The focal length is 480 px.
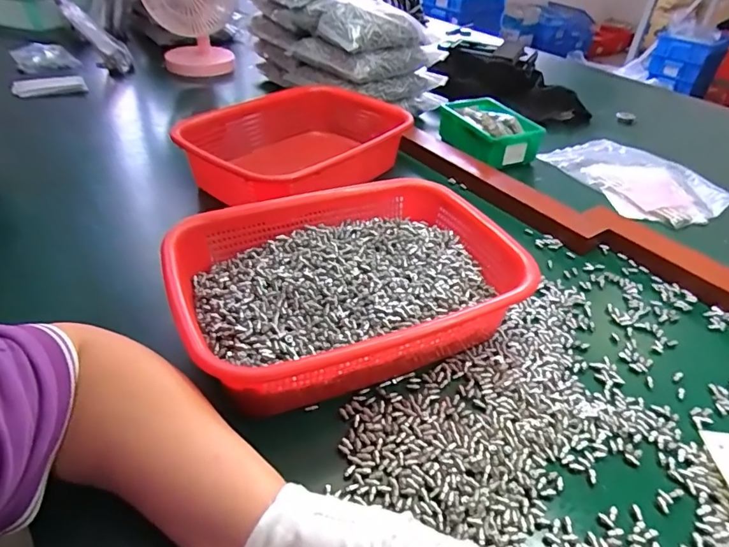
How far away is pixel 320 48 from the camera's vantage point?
2.470ft

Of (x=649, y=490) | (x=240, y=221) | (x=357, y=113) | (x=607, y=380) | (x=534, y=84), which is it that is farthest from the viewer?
(x=534, y=84)

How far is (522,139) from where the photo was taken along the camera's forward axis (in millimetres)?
688

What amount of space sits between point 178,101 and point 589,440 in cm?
91.2

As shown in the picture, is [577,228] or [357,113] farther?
[357,113]

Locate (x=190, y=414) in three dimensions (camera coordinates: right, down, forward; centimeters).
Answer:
(-9.9, 8.0, 27.4)

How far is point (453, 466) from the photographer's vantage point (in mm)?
332

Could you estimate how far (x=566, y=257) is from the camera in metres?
0.55

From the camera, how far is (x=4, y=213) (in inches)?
41.44

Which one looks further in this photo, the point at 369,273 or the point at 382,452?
the point at 369,273

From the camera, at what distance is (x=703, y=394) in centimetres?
39.5

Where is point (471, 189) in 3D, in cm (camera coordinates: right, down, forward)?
(14.5, -11.4, 65.1)

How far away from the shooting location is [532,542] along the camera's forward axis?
0.975ft

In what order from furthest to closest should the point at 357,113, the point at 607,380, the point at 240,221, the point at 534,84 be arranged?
the point at 534,84 → the point at 357,113 → the point at 240,221 → the point at 607,380

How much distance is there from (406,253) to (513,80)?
0.70 metres

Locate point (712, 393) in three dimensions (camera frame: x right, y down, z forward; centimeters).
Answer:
(28.5, 9.9, 39.7)

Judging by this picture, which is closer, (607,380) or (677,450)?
(677,450)

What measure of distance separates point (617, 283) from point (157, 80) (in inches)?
33.91

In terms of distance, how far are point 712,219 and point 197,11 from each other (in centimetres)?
91.5

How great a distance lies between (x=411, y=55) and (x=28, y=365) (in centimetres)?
72.5

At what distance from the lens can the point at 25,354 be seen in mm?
268

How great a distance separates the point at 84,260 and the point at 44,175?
214 mm

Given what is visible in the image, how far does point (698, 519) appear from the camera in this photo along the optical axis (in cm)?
31.4
